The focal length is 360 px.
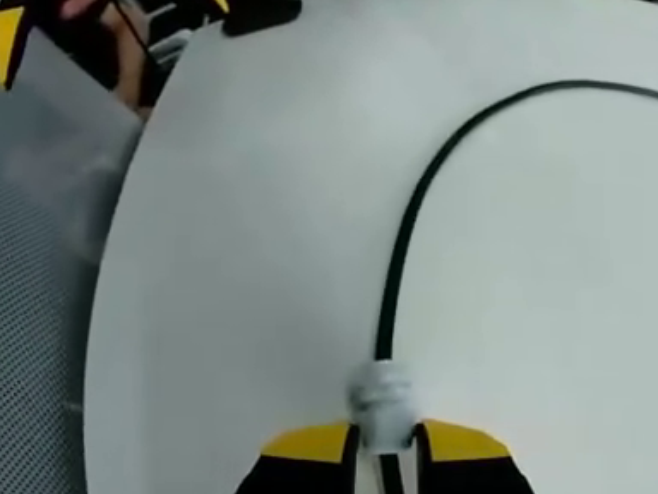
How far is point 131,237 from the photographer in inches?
8.18

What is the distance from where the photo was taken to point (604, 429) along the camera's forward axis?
0.100 m

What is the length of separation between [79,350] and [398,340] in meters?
0.206

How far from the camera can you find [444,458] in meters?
0.076

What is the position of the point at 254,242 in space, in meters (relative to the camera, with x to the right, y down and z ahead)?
(-0.039, -0.002, 0.186)

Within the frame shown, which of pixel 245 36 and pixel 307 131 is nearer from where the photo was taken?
pixel 307 131

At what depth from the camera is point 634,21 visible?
317 millimetres

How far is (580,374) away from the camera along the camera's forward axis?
0.116 metres

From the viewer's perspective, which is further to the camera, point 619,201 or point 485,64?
point 485,64

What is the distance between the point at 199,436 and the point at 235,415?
0.020 meters

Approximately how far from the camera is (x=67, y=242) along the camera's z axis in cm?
21.7

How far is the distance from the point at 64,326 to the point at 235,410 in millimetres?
150

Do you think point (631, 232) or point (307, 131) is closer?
point (631, 232)

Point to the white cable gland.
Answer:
(386, 407)

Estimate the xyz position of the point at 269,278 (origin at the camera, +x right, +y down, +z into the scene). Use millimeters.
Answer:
(-28, 15, 172)

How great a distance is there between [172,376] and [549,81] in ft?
1.064

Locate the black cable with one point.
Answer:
[403, 222]

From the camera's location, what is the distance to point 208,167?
23.0 centimetres

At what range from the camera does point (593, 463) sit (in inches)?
3.71
